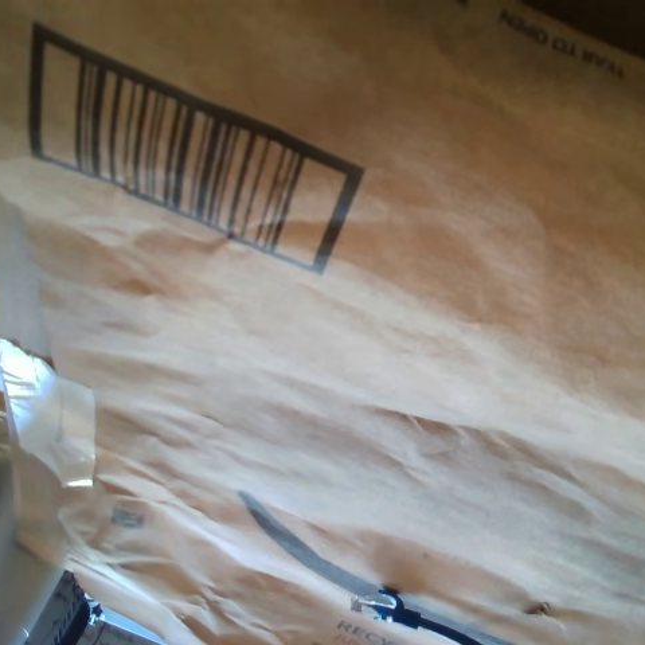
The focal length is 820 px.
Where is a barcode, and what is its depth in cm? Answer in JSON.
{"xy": [192, 149], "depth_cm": 17.2}
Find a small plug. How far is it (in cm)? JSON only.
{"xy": [386, 606], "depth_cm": 44.2}
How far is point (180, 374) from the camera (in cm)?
31.4
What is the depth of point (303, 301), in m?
0.218
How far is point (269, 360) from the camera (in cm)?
27.8
